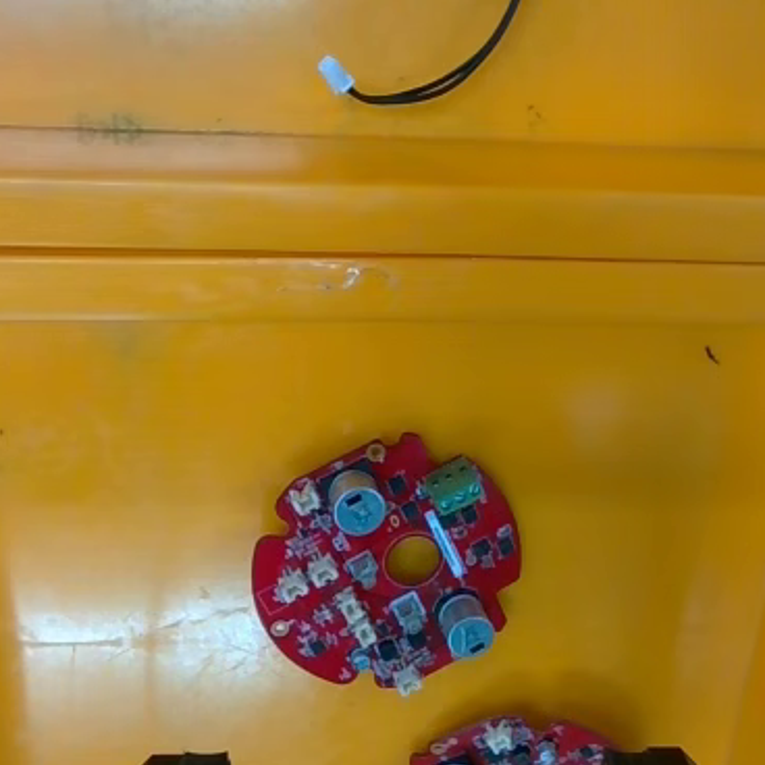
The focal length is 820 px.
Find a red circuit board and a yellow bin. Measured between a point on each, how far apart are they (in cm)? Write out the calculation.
Red circuit board: pixel (306, 589), depth ~ 26.9 cm
Yellow bin: pixel (687, 267), depth ~ 18.8 cm
Difference across the image ~ 13.7 cm
Depth difference = 26.9 - 18.8 = 8.1 cm
Total distance = sqrt(difference across the image**2 + depth difference**2) = sqrt(13.7**2 + 8.1**2) = 15.9 cm
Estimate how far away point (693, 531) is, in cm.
29.3
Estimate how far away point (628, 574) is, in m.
0.298
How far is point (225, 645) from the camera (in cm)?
29.3
